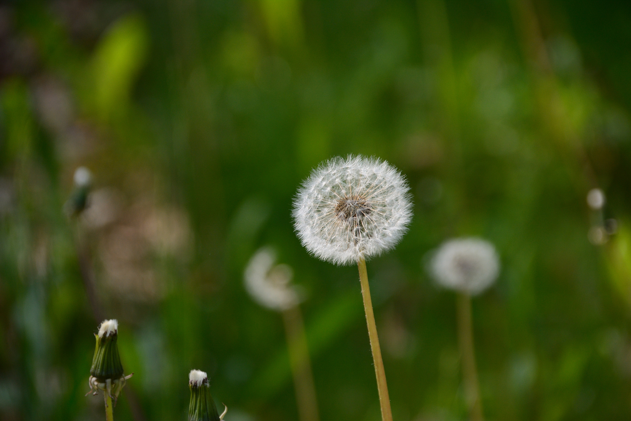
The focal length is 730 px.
Between the green bract at pixel (x=106, y=358) and the dandelion seed at pixel (x=352, y=209), the one that comes first in depth is the green bract.
For the closed dandelion bud at pixel (x=107, y=361), the width is 1.4 cm.
End to end, the green bract at pixel (x=106, y=358) spans about 1.5 cm.
The width of the green bract at pixel (x=106, y=358) is 0.9 cm.
